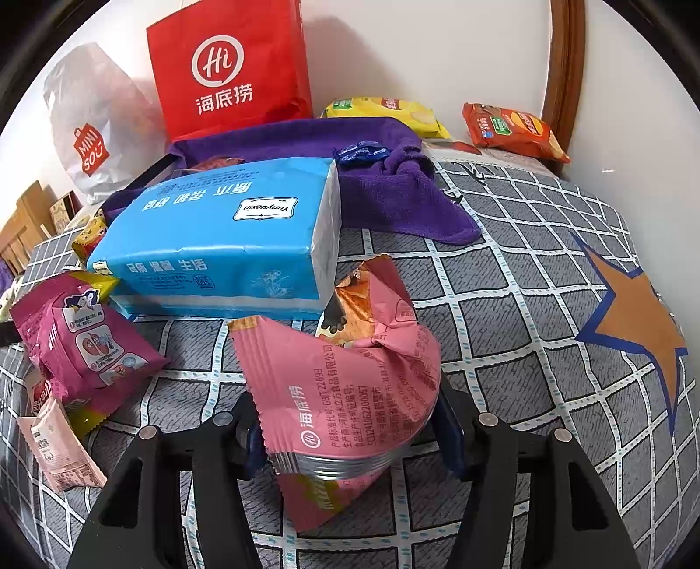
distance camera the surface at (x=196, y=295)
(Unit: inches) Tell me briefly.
Looking through the camera, the surface at (x=196, y=295) is about 4.8 in away.
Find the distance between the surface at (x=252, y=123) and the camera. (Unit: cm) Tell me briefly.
The camera sees the surface at (x=252, y=123) at a depth of 30.2 cm.
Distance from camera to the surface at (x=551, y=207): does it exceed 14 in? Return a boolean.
false
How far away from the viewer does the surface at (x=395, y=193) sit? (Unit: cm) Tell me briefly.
The depth of the surface at (x=395, y=193) is 16.6 cm.
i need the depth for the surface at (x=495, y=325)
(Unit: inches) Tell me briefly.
Seen from the camera, the surface at (x=495, y=325) lies at a depth of 5.1 in.
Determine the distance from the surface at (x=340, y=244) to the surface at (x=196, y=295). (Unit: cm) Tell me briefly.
Straight-line distance, the surface at (x=340, y=244) to the surface at (x=196, y=295): 9.7 cm.
